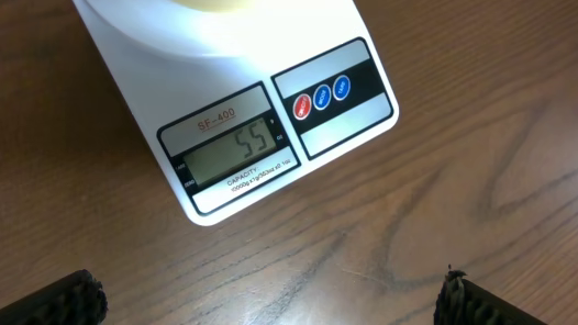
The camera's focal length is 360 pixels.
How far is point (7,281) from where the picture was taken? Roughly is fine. Somewhere near 19 cm.
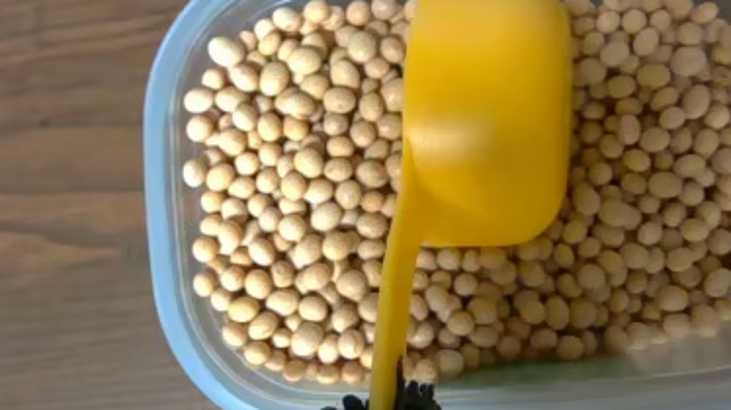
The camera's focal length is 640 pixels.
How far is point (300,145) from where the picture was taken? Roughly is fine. Somewhere near 16 cm.
